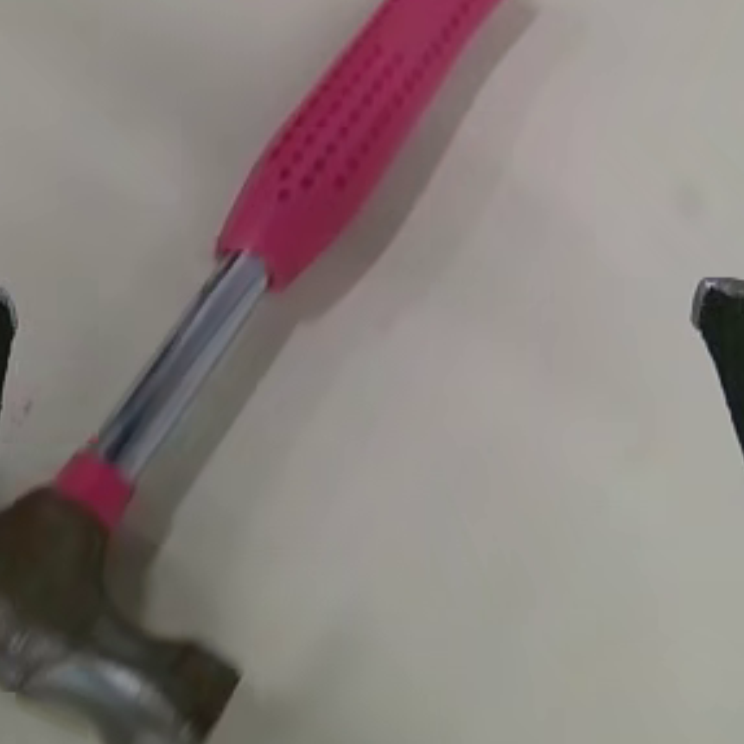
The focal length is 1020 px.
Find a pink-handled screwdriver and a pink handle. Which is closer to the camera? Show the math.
Pink-handled screwdriver: at (47, 636), depth ≈ 14.2 cm
Pink handle: at (348, 130), depth ≈ 19.3 cm
Comparison: 14.2 < 19.3
Closer to the camera: pink-handled screwdriver
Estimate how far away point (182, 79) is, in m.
0.208
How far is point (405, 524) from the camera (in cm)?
16.5
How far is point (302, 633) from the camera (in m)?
0.154
